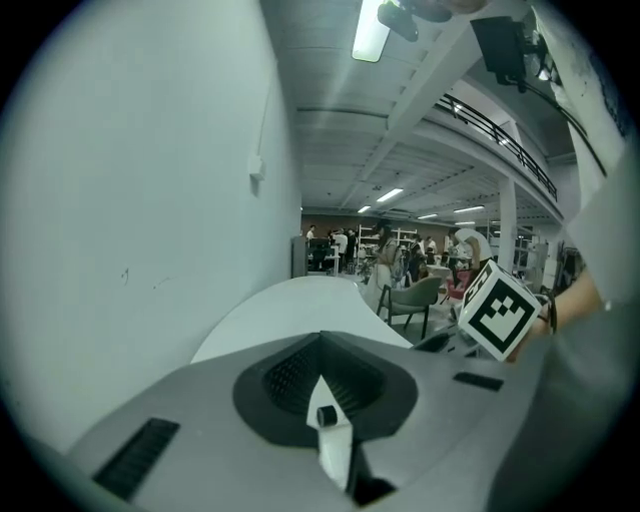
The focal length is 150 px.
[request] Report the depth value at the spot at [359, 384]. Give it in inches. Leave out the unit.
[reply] 2.4
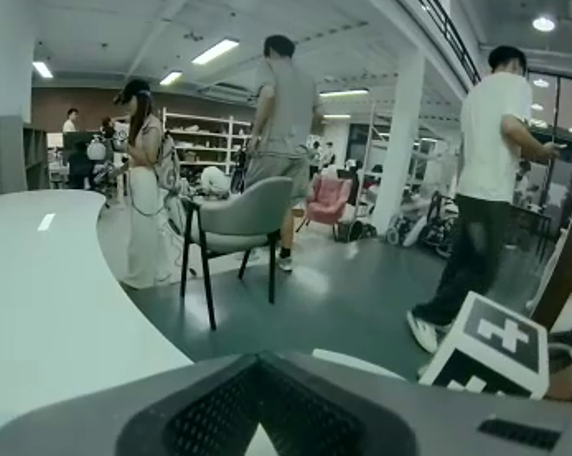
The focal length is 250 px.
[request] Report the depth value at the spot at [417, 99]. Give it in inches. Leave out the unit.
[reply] 106.9
